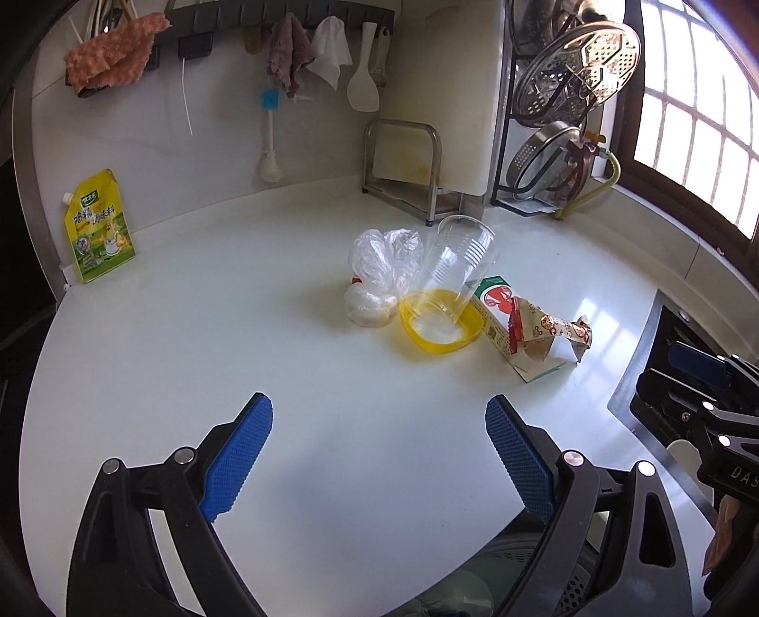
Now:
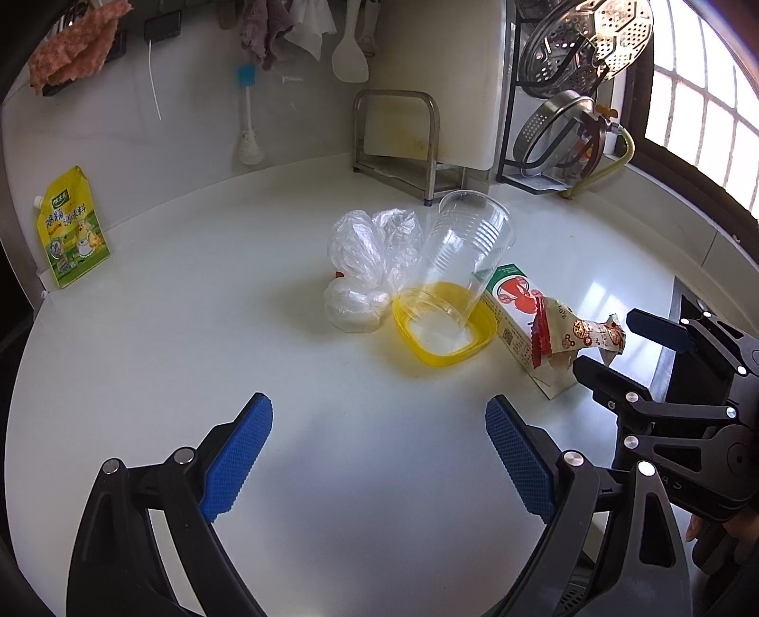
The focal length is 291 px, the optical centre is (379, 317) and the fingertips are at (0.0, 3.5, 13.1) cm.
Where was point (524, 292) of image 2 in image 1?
[507, 298]
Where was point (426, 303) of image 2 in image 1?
[427, 303]
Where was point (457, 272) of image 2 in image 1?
[451, 281]
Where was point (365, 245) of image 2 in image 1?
[379, 257]
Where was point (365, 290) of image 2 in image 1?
[379, 293]
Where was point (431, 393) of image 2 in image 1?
[428, 376]
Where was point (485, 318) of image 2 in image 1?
[474, 318]
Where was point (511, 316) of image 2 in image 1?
[495, 316]
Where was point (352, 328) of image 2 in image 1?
[366, 323]
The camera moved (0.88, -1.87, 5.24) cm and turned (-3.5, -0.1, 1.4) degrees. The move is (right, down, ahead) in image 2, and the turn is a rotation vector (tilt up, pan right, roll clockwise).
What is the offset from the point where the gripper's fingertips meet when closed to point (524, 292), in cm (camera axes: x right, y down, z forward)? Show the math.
Match in image 1: (507, 298)
Lens distortion: too large to triangulate
Depth ≈ 21.8 cm
Right of the camera ≈ 12.0 cm
Down from the camera ≈ -2.1 cm
From the fingertips = (right, down, depth) − fingertips = (12.0, -2.1, 21.8) − (0.0, 3.5, 13.1) = (12.0, -5.6, 8.7) cm
Would the fingertips close on that exact spot? no
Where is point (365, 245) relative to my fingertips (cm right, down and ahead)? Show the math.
Match in image 1: (379, 257)
Lens distortion: too large to triangulate
Depth ≈ 20.2 cm
Right of the camera ≈ -1.0 cm
Down from the camera ≈ -5.2 cm
From the fingertips = (right, down, depth) − fingertips = (-1.0, -5.2, 20.2) − (0.0, 3.5, 13.1) = (-1.0, -8.7, 7.1) cm
Would the fingertips close on that exact spot? no
